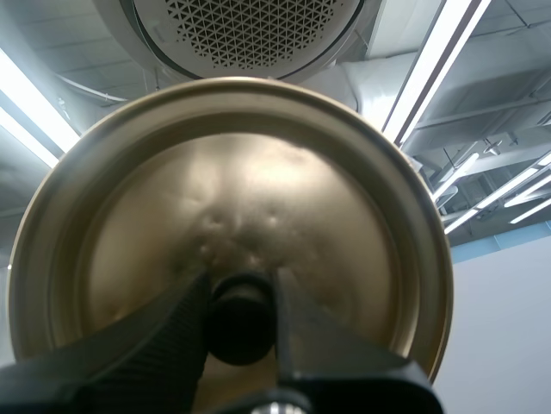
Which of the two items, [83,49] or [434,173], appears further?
[434,173]

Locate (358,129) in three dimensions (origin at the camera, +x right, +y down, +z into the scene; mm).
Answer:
(33, -33, 143)

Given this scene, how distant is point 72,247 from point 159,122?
0.207 feet

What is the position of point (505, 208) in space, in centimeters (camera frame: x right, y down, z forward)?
(381.3, 3.6, 564.4)

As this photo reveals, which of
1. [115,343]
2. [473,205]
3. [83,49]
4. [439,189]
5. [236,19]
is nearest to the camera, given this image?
[115,343]

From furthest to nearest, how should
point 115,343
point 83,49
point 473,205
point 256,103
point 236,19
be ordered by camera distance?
point 473,205 → point 83,49 → point 236,19 → point 256,103 → point 115,343

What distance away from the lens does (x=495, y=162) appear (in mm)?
3642

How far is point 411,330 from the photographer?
14.7 centimetres

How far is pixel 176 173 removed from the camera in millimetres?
142

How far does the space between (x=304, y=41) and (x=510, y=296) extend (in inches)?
34.97

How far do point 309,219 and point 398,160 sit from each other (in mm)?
46

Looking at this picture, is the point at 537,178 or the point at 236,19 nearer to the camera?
the point at 236,19

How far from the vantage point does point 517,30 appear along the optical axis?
7.966ft

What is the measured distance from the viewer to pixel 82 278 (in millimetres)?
139

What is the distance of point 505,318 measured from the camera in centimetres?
57.4

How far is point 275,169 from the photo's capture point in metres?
0.145

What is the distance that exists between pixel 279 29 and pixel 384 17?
1338mm

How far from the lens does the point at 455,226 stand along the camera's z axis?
5.235 m

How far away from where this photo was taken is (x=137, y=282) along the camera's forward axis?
0.139 metres

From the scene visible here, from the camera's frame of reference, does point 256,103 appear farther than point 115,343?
Yes

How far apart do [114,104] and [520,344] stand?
8.839 ft

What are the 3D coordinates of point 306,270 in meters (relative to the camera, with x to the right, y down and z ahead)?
(0.010, 0.027, 0.143)

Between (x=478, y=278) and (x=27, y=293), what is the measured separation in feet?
2.183
